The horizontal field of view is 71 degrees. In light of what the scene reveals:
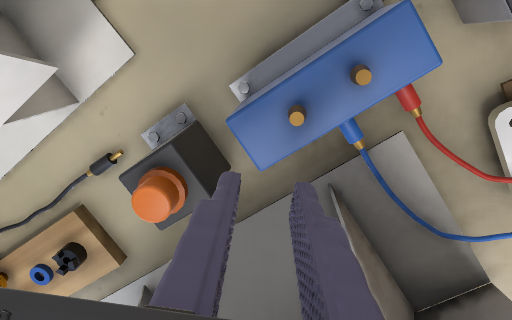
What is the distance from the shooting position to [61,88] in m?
0.351

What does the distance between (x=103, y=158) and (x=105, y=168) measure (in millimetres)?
11

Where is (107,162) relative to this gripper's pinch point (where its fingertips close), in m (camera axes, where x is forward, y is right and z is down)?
(0.162, -0.158, -0.018)

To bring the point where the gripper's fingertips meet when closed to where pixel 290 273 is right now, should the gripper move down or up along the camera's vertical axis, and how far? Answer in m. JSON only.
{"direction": "down", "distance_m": 0.105}

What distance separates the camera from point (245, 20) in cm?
32.1

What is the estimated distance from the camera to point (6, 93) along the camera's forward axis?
225 millimetres

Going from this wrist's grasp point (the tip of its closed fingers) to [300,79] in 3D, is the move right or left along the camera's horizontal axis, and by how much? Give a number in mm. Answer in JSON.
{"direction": "right", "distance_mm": 26}

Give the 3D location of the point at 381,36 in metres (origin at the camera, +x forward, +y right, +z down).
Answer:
(0.238, 0.083, -0.082)

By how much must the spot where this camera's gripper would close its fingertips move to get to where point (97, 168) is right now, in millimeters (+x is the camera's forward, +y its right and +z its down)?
(166, -170, -12)

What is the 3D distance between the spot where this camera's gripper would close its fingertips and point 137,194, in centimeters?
11.0

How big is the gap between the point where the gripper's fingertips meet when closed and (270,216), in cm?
17.6

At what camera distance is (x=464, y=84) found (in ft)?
1.035

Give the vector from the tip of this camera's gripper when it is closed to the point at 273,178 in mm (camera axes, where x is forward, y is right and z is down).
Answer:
(160, 12, -2)

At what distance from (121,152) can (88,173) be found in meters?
0.046

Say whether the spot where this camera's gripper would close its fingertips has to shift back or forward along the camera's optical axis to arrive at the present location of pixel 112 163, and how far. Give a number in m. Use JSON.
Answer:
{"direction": "forward", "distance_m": 0.165}

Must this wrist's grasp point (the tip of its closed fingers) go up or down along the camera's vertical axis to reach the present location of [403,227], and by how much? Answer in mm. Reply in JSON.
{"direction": "down", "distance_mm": 47}

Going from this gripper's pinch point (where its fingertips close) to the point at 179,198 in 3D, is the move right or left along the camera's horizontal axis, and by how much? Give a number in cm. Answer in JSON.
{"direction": "left", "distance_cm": 6.6}

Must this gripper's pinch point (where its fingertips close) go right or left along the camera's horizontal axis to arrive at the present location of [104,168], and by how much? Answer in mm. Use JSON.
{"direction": "left", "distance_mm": 163}

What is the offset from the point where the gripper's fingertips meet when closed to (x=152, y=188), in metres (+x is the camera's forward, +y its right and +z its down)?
(0.056, -0.081, 0.000)
